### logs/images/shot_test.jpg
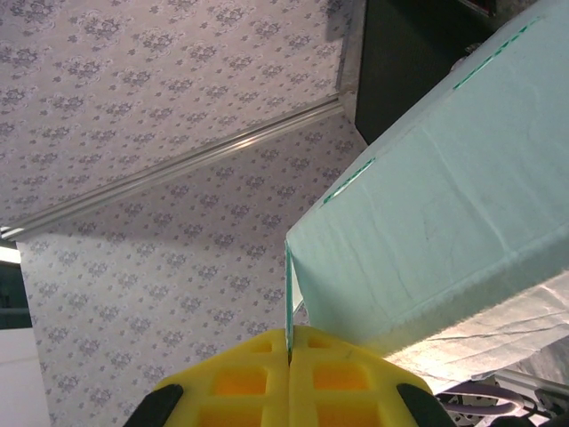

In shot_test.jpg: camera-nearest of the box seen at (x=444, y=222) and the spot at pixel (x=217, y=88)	The box seen at (x=444, y=222)
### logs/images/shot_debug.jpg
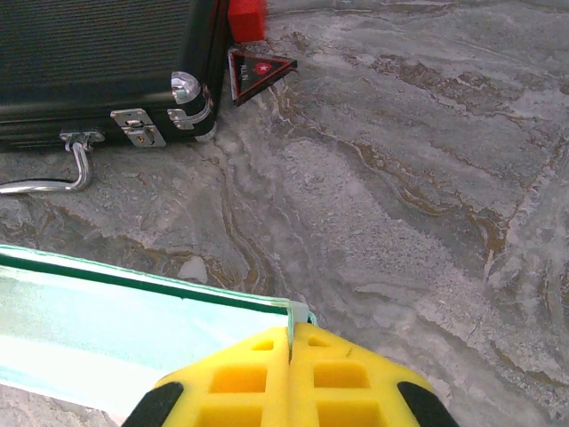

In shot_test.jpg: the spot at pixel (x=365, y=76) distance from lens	55.9 centimetres
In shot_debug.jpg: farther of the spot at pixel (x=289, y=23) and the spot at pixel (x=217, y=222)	The spot at pixel (x=289, y=23)
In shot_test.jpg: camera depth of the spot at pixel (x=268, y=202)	90.9 centimetres
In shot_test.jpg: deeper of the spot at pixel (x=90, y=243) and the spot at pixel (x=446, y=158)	The spot at pixel (x=90, y=243)
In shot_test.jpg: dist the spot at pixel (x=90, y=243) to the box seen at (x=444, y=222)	98.9 centimetres
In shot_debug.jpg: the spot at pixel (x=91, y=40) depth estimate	26.5 centimetres
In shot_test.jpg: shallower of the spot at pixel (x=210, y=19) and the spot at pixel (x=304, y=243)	The spot at pixel (x=304, y=243)
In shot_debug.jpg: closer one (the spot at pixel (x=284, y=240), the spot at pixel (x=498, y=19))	The spot at pixel (x=284, y=240)
